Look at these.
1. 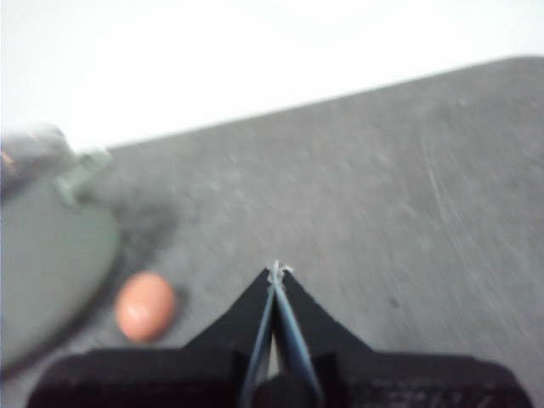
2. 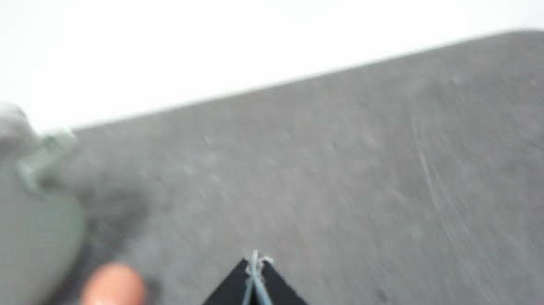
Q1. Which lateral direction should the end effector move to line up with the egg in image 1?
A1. Left.

